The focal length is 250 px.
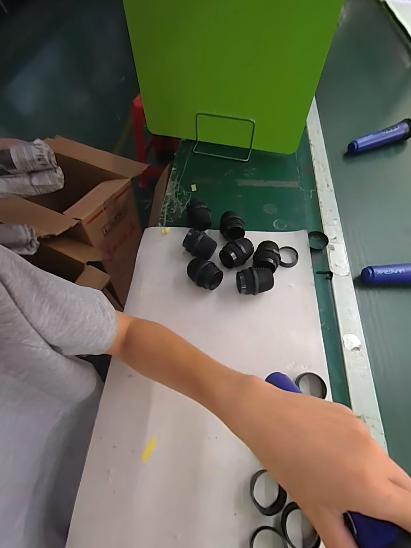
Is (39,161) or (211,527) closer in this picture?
(211,527)

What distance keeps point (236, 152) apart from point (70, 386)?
2.045ft

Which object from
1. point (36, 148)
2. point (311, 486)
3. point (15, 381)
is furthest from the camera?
point (36, 148)

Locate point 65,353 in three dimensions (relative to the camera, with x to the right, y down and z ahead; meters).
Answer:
(-0.171, 0.097, 0.307)

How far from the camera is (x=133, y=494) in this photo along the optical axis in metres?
0.324

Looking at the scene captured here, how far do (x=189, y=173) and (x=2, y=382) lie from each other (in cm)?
56.2

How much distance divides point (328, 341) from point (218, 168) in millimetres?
477

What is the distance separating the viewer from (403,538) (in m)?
0.148

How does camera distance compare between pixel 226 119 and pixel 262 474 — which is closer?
pixel 262 474

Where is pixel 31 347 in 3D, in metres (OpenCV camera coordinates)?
(-0.183, 0.078, 0.264)

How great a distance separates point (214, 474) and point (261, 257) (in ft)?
1.073

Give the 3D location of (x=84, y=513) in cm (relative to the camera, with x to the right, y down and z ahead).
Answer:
(-15.2, 30.0, 31.5)

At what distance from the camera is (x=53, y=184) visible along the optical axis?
660 mm

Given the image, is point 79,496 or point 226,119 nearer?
point 79,496

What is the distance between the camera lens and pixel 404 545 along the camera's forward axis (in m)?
0.145

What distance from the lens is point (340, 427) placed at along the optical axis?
0.181m

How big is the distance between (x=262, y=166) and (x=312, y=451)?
0.601 metres

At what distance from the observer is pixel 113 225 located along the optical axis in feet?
3.090

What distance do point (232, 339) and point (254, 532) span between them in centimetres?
23.3

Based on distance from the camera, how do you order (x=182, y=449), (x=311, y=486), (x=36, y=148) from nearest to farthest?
1. (x=311, y=486)
2. (x=182, y=449)
3. (x=36, y=148)

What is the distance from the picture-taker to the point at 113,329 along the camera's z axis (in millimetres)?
320

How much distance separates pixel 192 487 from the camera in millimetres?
327

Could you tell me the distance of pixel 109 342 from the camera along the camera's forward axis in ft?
1.038
